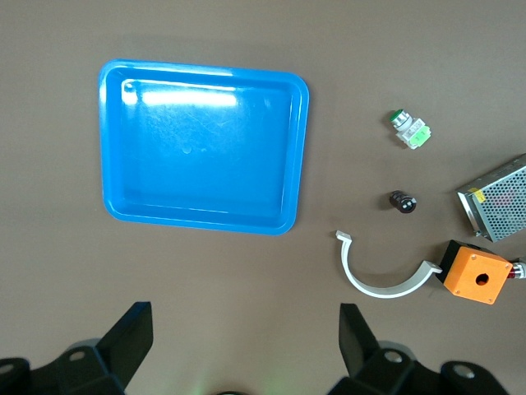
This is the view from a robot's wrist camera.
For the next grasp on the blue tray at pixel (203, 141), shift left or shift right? Left
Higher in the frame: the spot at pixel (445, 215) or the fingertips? The spot at pixel (445, 215)
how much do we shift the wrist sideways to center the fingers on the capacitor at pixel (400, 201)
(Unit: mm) 227 mm to the right
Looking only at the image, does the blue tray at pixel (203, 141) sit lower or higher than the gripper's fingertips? Higher
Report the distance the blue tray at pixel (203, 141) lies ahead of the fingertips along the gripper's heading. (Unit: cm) 39.1 cm
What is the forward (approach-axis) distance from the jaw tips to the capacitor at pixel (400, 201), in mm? 351 mm
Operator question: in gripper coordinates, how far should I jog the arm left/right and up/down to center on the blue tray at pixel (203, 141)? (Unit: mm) 96 mm to the left and 129 mm up
